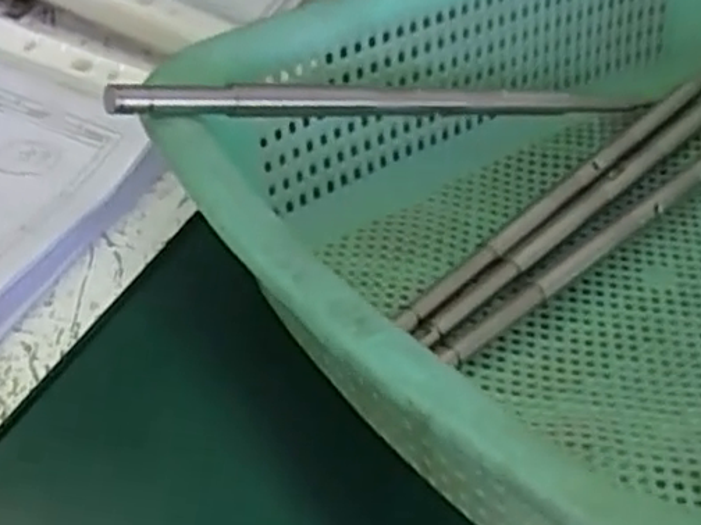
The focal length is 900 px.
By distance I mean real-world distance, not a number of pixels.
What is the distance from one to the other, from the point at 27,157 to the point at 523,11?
0.627 ft

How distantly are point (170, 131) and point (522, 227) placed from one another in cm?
12.8

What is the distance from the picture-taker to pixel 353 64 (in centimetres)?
30.7

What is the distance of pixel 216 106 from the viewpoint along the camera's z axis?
0.248m

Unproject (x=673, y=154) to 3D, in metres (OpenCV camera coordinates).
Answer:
(0.125, -0.042, 0.343)

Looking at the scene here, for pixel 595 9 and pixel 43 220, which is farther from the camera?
pixel 595 9

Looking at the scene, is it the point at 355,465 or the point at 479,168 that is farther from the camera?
the point at 479,168

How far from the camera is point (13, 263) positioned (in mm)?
287

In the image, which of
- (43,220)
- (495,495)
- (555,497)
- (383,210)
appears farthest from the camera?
(383,210)

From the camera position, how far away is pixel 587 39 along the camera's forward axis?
37.0 cm

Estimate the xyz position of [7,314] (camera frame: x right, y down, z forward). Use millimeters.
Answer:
(-106, 16, 281)

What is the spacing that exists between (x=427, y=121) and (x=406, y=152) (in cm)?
1.4

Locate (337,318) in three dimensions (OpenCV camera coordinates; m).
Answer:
(-0.003, 0.012, 0.185)

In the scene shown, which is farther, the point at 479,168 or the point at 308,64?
the point at 479,168

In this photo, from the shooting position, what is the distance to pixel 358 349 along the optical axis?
0.180 metres

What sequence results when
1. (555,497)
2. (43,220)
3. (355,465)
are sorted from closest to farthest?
(555,497), (355,465), (43,220)

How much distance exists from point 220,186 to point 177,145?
2.4cm

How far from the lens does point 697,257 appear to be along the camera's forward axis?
1.049 ft

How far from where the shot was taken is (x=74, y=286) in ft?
0.982

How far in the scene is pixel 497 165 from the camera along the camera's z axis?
1.164 feet

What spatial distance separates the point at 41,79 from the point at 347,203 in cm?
12.6

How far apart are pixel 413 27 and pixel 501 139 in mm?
66

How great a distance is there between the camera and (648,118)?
1.155 feet
